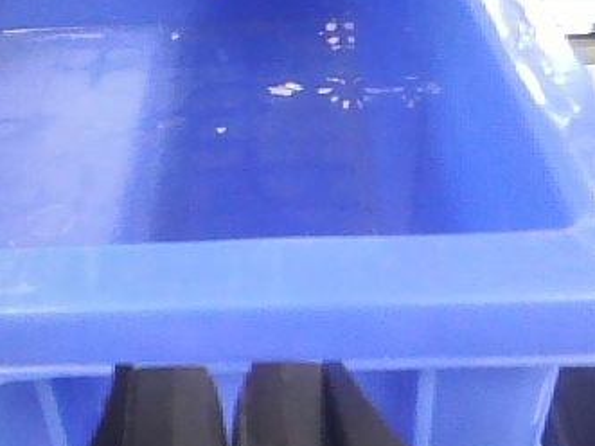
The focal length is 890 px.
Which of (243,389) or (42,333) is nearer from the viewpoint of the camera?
(243,389)

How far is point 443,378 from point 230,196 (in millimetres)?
283

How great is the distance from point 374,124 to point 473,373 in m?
0.316

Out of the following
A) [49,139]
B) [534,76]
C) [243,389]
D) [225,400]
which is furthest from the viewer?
[49,139]

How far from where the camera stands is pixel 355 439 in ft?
0.303

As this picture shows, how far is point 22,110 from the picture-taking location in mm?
504

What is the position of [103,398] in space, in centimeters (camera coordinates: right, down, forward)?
(-3.6, 3.3, 16.7)

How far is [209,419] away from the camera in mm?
97

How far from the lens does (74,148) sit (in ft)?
1.554

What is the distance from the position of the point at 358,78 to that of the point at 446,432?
0.373 metres

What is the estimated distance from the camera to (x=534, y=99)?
0.600 feet

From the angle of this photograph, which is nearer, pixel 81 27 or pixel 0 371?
pixel 0 371

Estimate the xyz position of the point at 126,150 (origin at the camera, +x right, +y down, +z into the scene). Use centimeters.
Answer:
(-9.1, -3.9, 47.1)

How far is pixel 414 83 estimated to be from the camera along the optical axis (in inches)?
12.53

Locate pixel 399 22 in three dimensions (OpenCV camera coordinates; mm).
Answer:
(39, -77, 343)

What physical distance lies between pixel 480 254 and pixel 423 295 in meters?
0.014

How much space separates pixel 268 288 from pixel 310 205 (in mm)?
288

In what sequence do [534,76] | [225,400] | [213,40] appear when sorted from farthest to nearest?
[213,40] > [534,76] > [225,400]

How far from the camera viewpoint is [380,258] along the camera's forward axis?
0.146m

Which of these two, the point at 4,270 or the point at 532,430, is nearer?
the point at 4,270

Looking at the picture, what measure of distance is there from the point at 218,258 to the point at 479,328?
4.3 cm

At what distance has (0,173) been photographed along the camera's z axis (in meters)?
0.456

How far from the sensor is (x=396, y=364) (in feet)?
0.483
